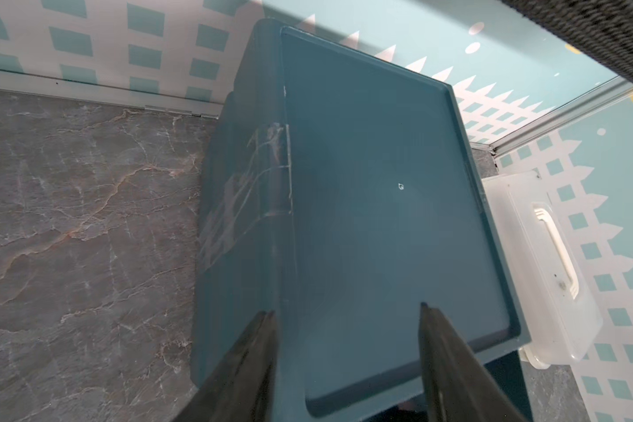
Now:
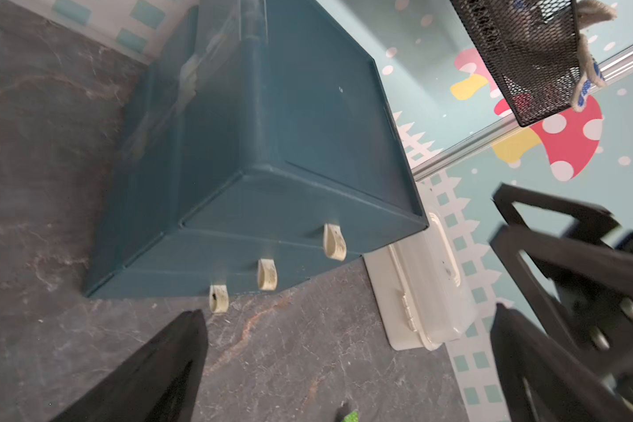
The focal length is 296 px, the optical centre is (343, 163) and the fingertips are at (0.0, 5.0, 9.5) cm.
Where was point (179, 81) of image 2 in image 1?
[224, 203]
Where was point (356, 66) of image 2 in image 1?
[427, 106]
